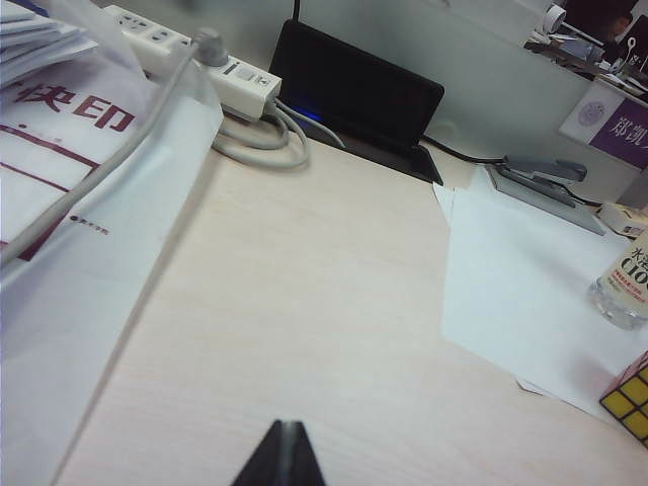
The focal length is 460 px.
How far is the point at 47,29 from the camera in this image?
0.999 ft

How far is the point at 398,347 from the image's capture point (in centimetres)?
32.4

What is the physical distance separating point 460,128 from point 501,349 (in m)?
0.423

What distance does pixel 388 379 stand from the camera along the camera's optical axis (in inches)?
11.71

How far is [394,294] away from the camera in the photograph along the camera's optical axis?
0.370m

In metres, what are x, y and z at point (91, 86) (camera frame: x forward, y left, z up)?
(0.350, 0.183, 0.120)

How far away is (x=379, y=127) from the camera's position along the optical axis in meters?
0.640

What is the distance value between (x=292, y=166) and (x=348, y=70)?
0.208 meters

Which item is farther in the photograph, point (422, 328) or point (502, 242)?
point (502, 242)

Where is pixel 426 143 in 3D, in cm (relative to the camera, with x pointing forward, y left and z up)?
(69.4, -14.2, 15.2)

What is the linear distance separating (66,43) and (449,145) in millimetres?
535

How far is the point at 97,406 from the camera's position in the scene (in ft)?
0.698

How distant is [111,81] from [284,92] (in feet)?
0.889

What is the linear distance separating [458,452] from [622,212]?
599 mm

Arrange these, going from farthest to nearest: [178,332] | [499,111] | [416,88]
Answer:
[499,111] > [416,88] > [178,332]

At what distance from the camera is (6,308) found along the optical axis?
21.1 centimetres

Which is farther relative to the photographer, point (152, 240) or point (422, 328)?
point (422, 328)

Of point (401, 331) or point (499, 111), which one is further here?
point (499, 111)

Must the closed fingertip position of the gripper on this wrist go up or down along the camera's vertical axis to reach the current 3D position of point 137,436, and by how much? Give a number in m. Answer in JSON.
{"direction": "down", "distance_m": 0.049}

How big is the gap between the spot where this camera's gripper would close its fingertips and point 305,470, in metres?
0.017

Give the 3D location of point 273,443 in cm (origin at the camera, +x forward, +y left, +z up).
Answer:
(8.5, 1.1, -3.7)

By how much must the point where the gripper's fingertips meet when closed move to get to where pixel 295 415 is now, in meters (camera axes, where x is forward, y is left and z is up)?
(0.156, 0.011, -0.055)

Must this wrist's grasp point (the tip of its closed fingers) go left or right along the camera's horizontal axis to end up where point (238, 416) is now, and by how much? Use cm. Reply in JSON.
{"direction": "left", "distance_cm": 3.9}

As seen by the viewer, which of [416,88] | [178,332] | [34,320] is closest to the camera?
[34,320]

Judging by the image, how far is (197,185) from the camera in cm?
37.6

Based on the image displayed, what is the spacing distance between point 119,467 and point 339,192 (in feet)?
1.046

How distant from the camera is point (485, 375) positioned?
339 mm
